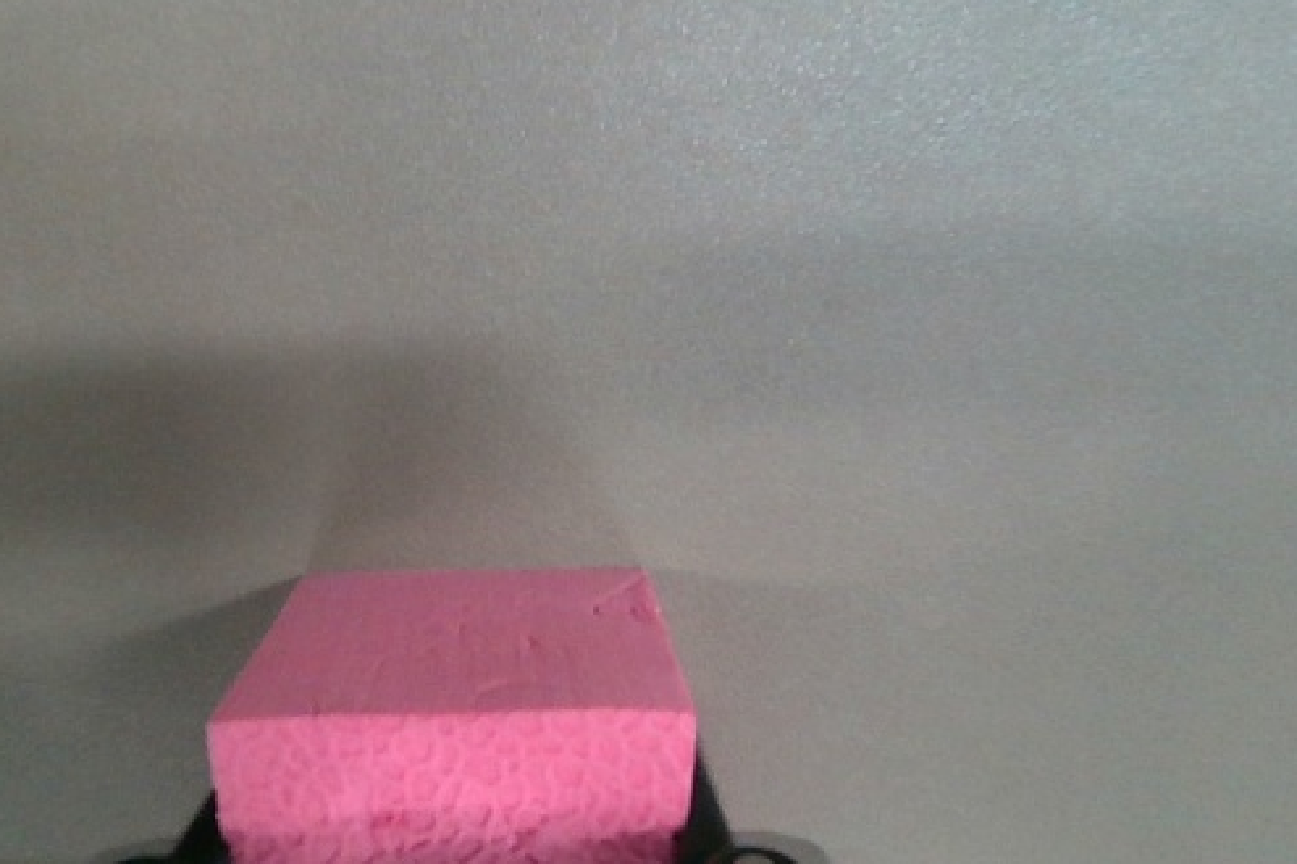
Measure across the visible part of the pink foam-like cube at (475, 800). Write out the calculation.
Physical size: about 5.6 cm
Edge pixels: (219, 800), (686, 800)
Apparent size = 686 - 219 = 467 px
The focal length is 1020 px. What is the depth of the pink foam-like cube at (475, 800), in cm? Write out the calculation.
Distance = focal length * physical size / apparent size = 1020 * 5.6 / 467 = 12.2 cm
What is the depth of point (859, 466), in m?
0.18
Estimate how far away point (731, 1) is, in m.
0.16
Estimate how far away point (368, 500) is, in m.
0.17
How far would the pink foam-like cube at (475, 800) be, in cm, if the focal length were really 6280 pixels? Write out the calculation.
Distance = focal length * physical size / apparent size = 6280 * 5.6 / 467 = 75.3 cm
